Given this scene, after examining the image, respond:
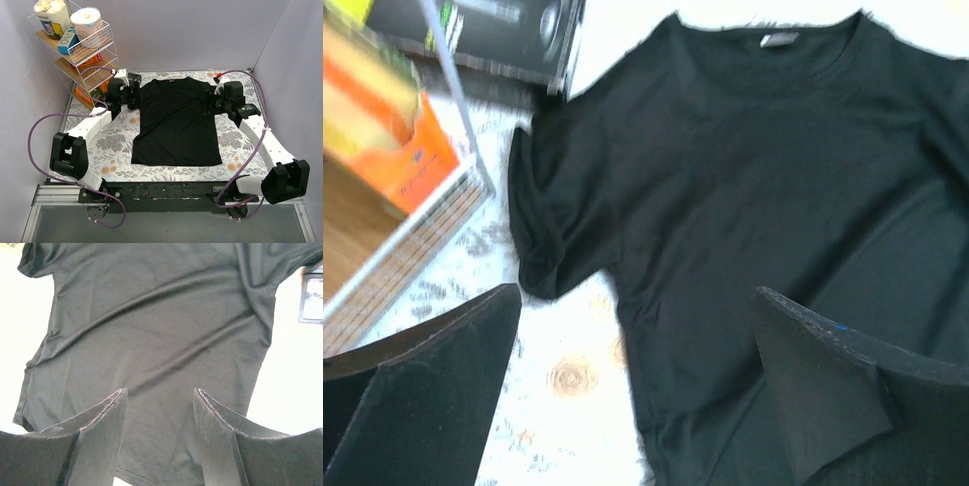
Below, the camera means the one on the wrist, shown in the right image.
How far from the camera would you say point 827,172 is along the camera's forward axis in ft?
1.217

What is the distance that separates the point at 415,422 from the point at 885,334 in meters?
0.383

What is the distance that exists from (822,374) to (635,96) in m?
0.284

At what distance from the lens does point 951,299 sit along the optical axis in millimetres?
370

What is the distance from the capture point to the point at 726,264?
1.085 ft

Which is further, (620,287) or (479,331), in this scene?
(620,287)

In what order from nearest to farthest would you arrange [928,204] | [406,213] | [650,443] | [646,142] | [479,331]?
[479,331]
[406,213]
[650,443]
[646,142]
[928,204]

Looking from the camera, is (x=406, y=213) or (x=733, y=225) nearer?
(x=406, y=213)

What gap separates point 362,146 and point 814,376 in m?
0.198

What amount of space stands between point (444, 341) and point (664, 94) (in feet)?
0.982

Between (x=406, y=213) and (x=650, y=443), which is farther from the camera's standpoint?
(x=650, y=443)

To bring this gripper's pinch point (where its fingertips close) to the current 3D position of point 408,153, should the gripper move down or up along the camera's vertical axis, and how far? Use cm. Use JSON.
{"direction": "up", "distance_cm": 6.5}

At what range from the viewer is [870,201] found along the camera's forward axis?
0.373 meters

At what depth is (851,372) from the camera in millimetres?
80

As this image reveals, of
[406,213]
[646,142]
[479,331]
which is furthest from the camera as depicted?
[646,142]

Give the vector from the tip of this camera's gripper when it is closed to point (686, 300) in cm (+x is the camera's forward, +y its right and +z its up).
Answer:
(16.7, 4.0, -2.5)

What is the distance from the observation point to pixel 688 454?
285 mm

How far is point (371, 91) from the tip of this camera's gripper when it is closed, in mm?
148

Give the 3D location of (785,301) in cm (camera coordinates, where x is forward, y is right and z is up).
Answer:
(12.2, 4.6, -1.7)

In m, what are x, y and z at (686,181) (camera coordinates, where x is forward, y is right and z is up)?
(0.336, 0.041, 0.055)

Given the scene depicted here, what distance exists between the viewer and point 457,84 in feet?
0.562

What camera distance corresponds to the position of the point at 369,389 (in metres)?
0.068

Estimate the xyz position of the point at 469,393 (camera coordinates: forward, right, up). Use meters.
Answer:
(0.108, -0.046, -0.040)

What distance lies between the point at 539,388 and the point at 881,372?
0.840 feet

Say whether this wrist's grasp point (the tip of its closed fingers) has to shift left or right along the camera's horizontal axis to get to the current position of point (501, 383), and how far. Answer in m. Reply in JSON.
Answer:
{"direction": "left", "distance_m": 0.044}

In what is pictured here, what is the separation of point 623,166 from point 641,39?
0.415ft

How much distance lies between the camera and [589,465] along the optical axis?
28.3 centimetres
